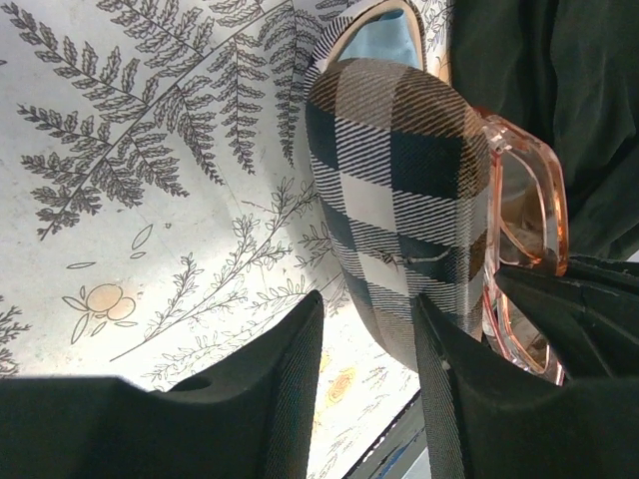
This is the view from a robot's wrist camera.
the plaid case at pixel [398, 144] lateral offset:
0.3 in right
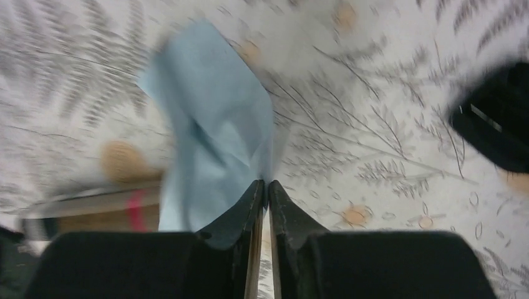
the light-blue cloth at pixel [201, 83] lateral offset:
1.7 in left
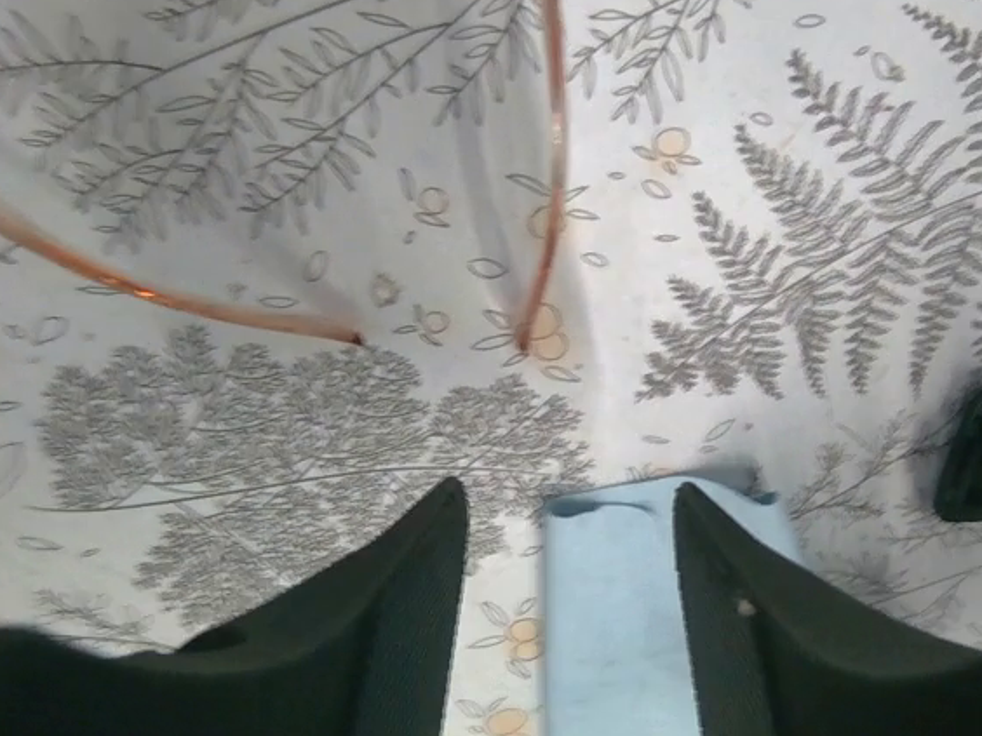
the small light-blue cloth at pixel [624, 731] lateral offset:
0.6 in right
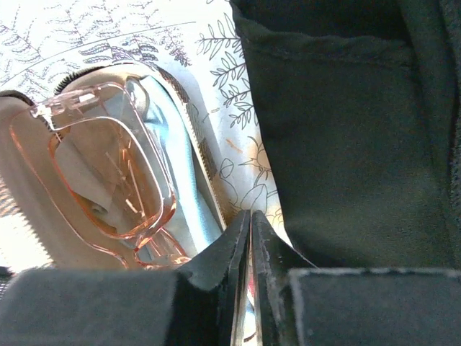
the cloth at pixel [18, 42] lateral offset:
4.1 in left
